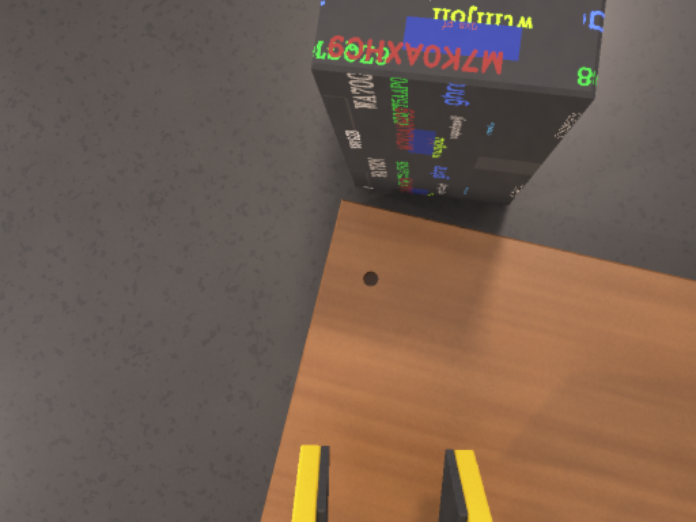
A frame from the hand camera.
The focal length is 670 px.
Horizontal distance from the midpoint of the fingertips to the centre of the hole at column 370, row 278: 1.9 inches
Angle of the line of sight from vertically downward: 8°
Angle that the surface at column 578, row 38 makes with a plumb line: 90°
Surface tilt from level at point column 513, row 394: 0°
